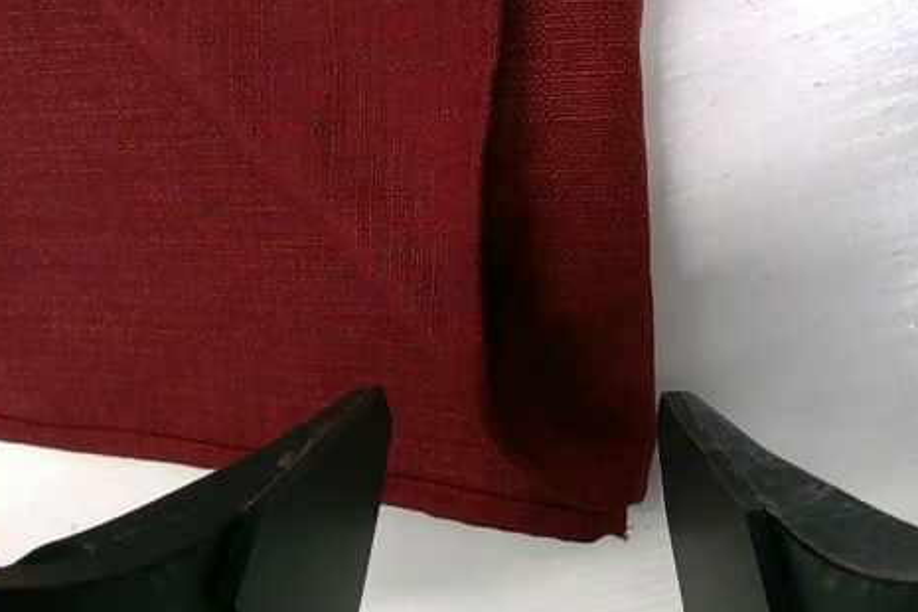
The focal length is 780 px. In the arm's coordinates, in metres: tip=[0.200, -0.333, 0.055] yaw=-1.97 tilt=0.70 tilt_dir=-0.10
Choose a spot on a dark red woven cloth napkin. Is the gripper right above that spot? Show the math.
Dark red woven cloth napkin: at (279, 109)
Where the gripper would land: (562, 358)
Error right in the picture ≈ -0.071 m
Error up in the picture ≈ 0.058 m
Picture right, in the arm's axes = (cos(yaw), sin(yaw)) = (cos(-1.97), sin(-1.97)) = (-0.389, -0.921)
Picture up, in the arm's axes = (-sin(yaw), cos(yaw)) = (0.921, -0.389)
Move = error right · picture right + error up · picture up = -0.071 · (-0.389, -0.921) + 0.058 · (0.921, -0.389) = (0.081, 0.043) m
Goal = tip + move = (0.200, -0.333) + (0.081, 0.043) = (0.281, -0.290) m
Length of the move = √(0.081² + 0.043²) = 0.092 m
Lined up (within 0.02 m)? 0.092 ≥ 0.02, so no
